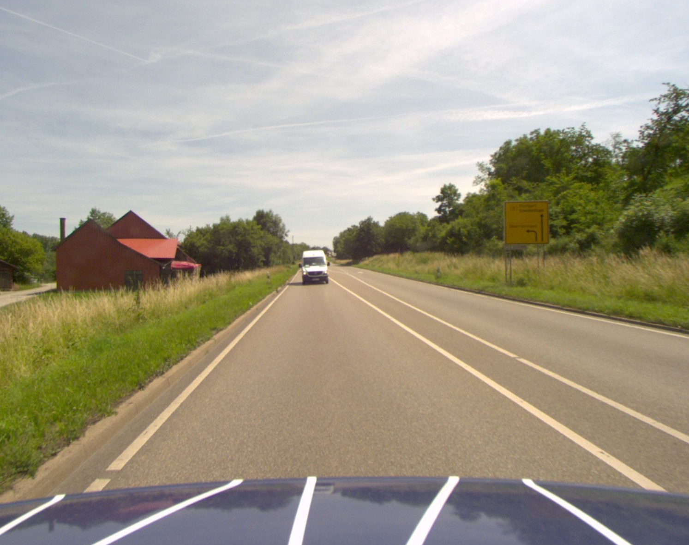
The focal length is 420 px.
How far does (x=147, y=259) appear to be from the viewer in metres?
38.7

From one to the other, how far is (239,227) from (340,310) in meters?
44.0

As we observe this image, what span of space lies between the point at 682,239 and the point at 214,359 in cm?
2730

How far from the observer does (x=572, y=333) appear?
382 inches

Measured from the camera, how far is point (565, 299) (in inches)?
582

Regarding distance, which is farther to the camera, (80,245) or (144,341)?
(80,245)

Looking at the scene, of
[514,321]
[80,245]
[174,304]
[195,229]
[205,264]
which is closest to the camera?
[514,321]

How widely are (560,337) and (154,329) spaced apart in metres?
8.99

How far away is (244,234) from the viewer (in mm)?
54938

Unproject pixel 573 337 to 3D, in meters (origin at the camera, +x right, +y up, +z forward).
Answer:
(4.65, -1.33, 9.05)

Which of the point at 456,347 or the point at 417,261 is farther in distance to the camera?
the point at 417,261

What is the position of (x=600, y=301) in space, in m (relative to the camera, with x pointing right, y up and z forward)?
(7.58, -0.85, 13.22)

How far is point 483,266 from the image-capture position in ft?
91.6

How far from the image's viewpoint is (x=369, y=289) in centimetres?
2418

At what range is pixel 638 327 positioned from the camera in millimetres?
9724

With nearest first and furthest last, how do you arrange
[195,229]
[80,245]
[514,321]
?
[514,321] → [80,245] → [195,229]

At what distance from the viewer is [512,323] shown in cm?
1111

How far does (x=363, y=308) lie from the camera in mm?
15010

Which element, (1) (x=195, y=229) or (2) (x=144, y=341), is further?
(1) (x=195, y=229)

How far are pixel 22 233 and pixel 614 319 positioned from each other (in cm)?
6286

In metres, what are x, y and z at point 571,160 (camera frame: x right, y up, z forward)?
(26.37, 13.22, 51.55)

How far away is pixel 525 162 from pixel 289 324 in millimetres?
69445

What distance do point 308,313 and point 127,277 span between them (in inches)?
1218
